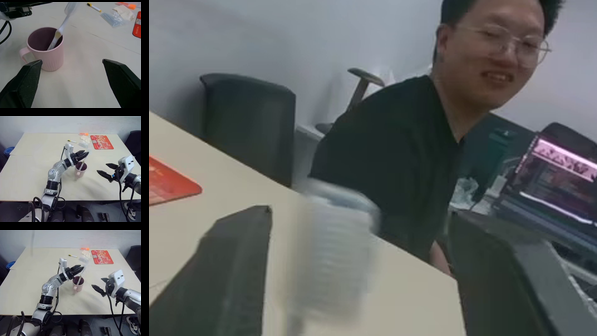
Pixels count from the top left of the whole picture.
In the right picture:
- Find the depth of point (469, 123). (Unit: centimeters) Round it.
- around 95 cm
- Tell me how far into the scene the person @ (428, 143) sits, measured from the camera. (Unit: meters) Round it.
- around 0.91 m
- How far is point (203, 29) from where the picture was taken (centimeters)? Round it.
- around 101 cm
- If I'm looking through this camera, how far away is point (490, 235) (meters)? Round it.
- around 0.09 m
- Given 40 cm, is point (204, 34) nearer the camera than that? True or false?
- false
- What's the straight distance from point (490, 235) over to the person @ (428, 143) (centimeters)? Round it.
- around 83 cm
